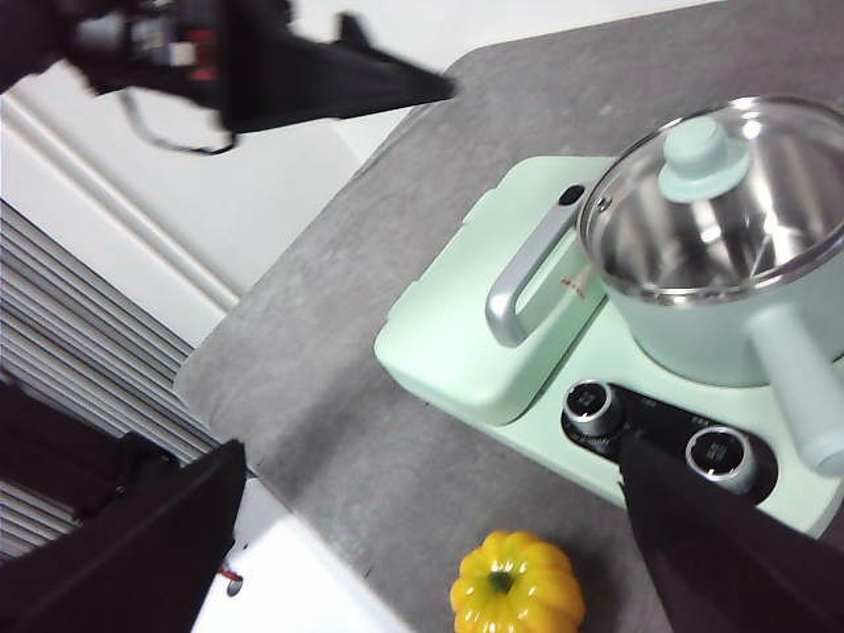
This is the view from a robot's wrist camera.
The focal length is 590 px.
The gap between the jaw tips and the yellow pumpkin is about 27.2 cm.
